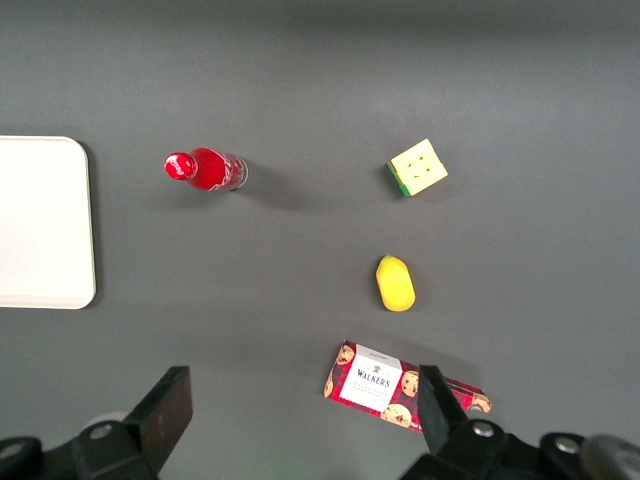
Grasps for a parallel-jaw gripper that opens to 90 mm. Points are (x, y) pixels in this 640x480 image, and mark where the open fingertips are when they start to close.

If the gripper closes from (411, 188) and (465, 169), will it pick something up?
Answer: No

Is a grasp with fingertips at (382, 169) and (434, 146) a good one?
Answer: Yes

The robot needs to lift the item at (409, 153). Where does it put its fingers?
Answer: [[400, 141], [432, 192]]

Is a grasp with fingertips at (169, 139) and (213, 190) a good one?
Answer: Yes

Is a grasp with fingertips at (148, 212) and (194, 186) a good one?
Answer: No

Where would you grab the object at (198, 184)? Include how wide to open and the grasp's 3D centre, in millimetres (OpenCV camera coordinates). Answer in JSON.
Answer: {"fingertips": [[194, 190], [198, 146]], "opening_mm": 48, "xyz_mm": [-141, -79, 423]}

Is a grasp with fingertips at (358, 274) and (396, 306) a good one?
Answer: No

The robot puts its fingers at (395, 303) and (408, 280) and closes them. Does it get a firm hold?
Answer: No

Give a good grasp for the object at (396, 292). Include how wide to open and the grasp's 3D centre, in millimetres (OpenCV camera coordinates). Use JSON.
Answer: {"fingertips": [[371, 288], [415, 275]], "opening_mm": 66, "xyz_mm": [102, 62, 572]}

